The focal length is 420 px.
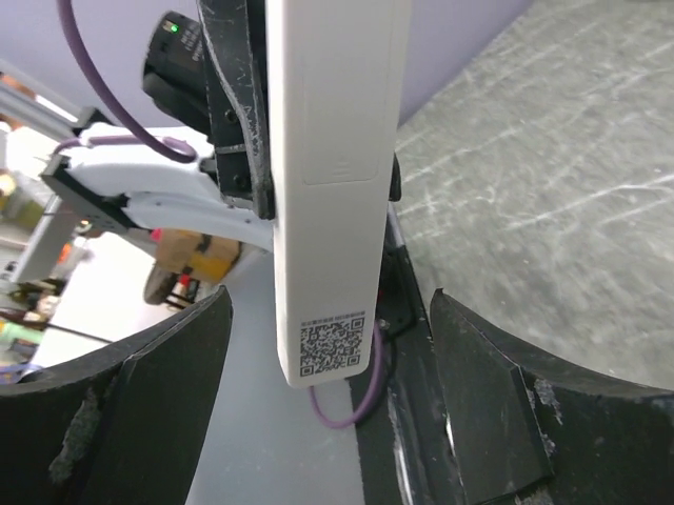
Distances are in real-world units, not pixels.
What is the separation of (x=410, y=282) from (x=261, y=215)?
373 millimetres

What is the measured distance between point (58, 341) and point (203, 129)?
245.5 centimetres

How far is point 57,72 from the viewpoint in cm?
63.5

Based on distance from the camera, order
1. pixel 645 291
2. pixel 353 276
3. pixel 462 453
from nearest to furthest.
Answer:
pixel 462 453
pixel 353 276
pixel 645 291

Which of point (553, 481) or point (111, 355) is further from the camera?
point (111, 355)

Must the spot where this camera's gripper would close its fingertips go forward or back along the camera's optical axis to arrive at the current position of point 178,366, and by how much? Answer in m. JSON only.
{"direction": "back", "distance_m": 0.047}

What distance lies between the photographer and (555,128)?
43.4 centimetres

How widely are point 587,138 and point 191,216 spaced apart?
0.416 metres

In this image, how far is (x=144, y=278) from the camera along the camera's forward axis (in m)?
2.445

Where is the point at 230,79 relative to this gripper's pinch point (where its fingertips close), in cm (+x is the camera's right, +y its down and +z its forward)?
(-3.9, -8.4, 1.0)

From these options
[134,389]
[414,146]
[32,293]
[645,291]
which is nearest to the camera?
[134,389]

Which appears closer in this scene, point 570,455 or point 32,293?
point 570,455

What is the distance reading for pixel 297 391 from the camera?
1.804 ft

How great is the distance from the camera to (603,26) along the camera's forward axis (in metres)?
0.448

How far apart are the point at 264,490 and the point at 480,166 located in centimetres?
47.8

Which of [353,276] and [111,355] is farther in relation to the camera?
[353,276]

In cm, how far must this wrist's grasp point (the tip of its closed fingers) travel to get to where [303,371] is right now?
3.2

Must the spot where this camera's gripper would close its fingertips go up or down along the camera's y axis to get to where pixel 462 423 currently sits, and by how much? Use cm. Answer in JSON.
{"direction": "down", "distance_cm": 2.7}

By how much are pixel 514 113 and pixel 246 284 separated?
1.881ft

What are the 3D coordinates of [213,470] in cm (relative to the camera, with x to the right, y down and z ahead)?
(-19.9, 33.4, 62.0)

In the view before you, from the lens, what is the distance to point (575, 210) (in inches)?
14.74

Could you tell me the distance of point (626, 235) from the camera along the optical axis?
331 millimetres

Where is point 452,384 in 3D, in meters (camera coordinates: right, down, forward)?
(0.031, 0.039, 0.119)

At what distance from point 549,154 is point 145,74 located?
376 millimetres

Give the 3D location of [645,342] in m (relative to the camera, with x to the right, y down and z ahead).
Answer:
(0.212, 0.065, 0.289)

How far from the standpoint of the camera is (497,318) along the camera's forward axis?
38.4cm

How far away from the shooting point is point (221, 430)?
65.3 cm
